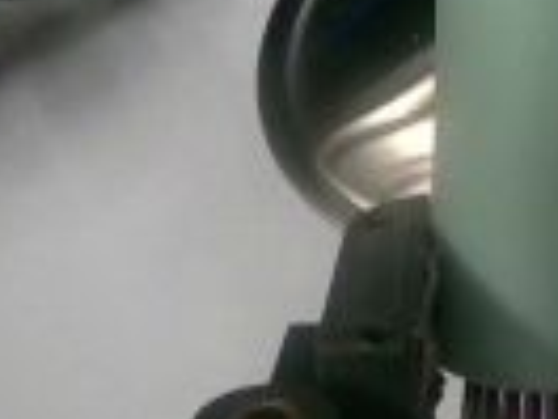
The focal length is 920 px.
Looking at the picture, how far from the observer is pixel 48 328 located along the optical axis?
27.0cm

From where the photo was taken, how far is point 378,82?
0.252m

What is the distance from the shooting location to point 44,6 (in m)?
0.339

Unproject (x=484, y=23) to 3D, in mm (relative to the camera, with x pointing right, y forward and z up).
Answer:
(20, 88, 18)

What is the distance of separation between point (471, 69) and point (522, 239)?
18mm

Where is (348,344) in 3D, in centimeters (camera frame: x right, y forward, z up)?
(0.6, 7.7, -1.1)

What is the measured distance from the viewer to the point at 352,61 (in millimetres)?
259

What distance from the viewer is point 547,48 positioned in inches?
3.36

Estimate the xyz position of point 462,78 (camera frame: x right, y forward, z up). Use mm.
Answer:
(19, 91, 13)

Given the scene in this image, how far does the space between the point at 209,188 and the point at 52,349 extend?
0.061 m

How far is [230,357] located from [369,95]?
80 mm

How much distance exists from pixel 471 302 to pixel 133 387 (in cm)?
16.7

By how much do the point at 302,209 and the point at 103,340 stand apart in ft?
0.212

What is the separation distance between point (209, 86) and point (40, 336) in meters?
0.088

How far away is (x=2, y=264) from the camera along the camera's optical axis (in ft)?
0.945

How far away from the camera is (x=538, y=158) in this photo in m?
0.088

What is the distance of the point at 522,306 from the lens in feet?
0.304

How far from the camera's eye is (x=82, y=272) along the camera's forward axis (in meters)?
0.274
